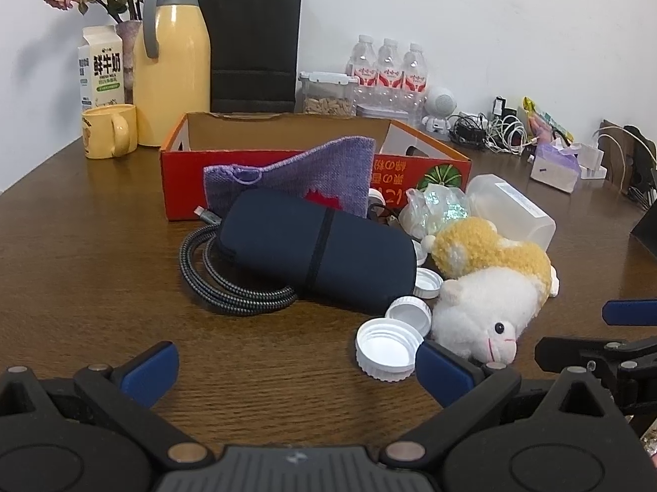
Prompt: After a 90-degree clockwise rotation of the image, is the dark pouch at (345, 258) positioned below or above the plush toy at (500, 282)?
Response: Above.

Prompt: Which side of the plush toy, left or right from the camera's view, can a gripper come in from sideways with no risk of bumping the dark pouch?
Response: Right.

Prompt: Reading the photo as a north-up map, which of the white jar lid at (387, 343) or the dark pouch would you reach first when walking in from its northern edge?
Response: The dark pouch.

